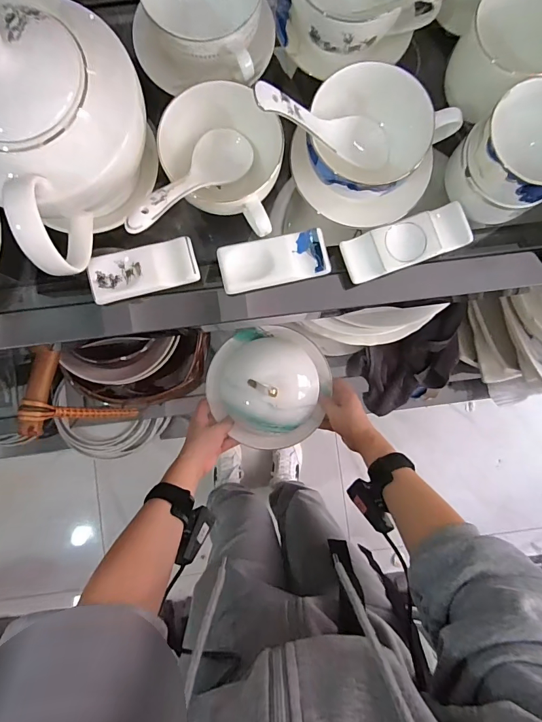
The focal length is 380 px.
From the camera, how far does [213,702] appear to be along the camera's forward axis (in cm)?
24.0

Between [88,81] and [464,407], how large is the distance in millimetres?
1296

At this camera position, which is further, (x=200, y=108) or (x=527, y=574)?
(x=527, y=574)

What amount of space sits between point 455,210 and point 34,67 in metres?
0.292

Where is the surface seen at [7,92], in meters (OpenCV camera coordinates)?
(-0.146, -0.149, 0.209)

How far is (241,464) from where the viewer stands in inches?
46.68

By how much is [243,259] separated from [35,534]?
5.527 feet

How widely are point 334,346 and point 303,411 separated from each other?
0.126 metres

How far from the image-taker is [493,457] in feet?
4.097

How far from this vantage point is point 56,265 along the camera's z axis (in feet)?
0.758

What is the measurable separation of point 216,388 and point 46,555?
1409 mm

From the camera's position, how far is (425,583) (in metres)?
0.349

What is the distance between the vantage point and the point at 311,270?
30.5 centimetres

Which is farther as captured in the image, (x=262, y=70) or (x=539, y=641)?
(x=262, y=70)

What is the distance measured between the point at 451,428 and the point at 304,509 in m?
0.727

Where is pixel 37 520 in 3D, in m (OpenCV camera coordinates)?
(-0.929, 0.637, 1.501)

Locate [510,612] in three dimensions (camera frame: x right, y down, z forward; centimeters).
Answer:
(17.1, 18.0, 26.9)

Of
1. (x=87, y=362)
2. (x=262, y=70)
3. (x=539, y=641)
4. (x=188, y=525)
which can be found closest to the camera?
(x=539, y=641)

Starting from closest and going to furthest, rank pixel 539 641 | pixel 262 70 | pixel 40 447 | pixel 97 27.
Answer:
pixel 97 27 → pixel 539 641 → pixel 262 70 → pixel 40 447

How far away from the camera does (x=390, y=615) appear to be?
50.2 centimetres

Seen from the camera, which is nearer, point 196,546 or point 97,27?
point 97,27

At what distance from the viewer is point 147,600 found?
14.58 inches

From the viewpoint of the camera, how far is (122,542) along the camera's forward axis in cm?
40.2
